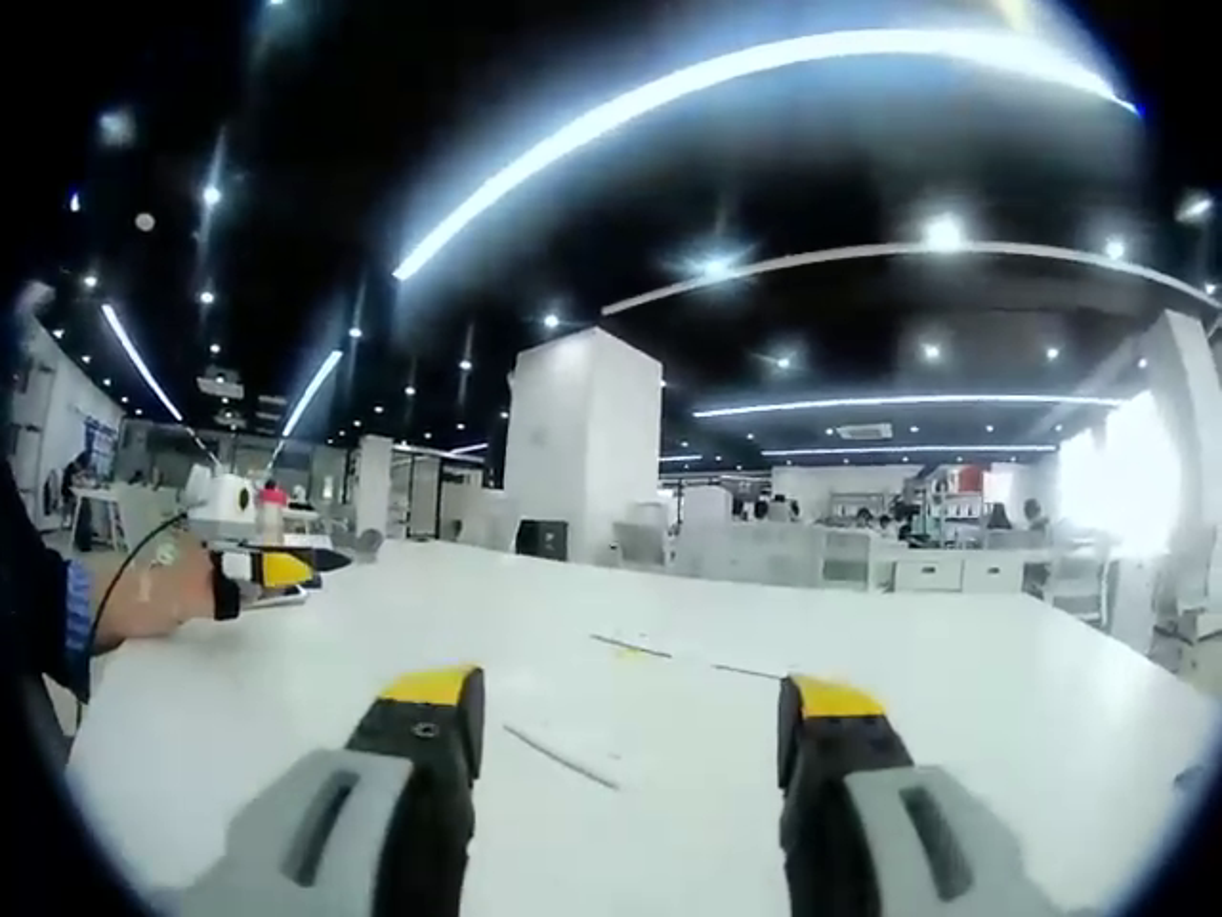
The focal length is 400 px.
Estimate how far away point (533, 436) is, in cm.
349.1
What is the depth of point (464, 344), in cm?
354.7
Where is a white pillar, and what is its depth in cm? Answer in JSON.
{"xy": [587, 390], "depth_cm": 318.2}
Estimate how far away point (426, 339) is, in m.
3.36
